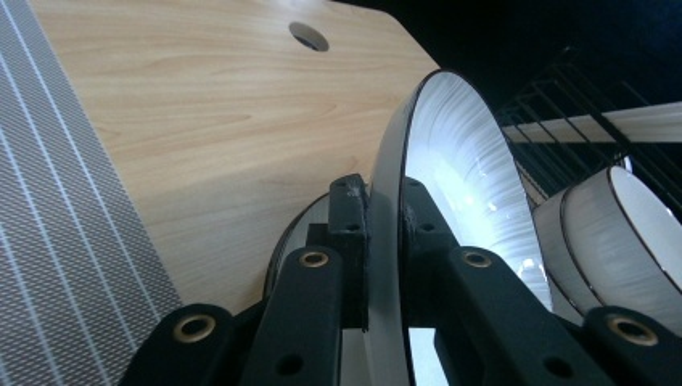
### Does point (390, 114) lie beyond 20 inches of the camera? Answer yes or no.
no

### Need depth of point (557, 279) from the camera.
9.1 inches

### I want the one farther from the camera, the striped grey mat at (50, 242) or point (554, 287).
point (554, 287)

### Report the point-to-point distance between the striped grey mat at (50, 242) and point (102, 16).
7.1 inches

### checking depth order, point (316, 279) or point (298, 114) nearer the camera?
point (316, 279)

